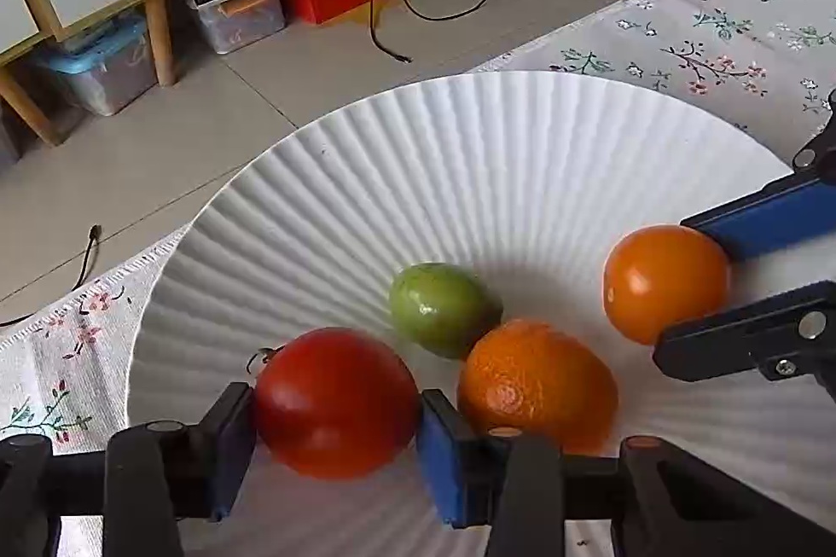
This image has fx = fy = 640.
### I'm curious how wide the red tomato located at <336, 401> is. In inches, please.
1.5 inches

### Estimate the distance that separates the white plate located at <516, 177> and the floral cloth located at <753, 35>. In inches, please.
8.3 inches

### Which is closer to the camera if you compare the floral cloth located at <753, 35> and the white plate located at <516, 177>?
the white plate

